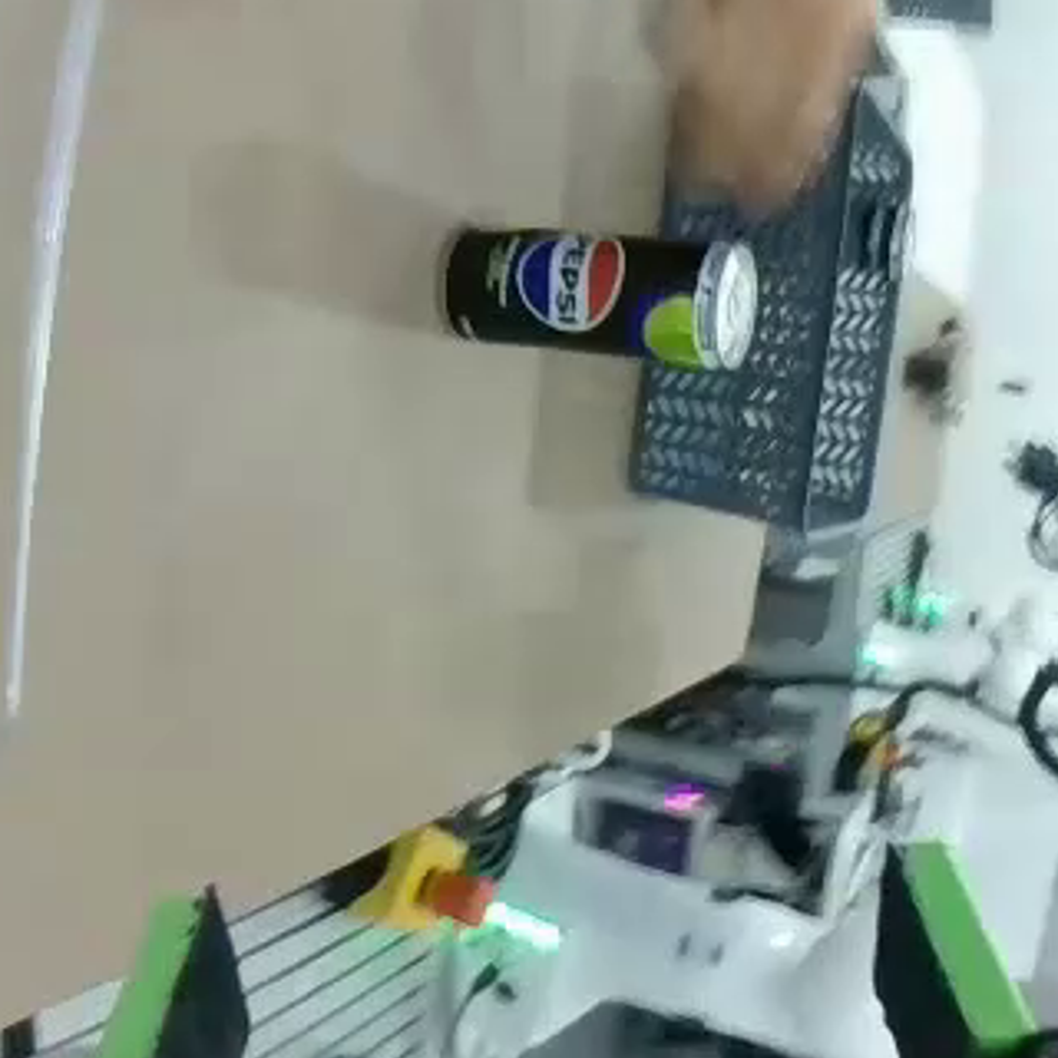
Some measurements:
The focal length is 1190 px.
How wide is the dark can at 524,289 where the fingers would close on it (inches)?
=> roughly 2.0 in
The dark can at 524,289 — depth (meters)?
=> It's about 0.526 m away.
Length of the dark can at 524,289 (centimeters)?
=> It's 14.4 cm long.
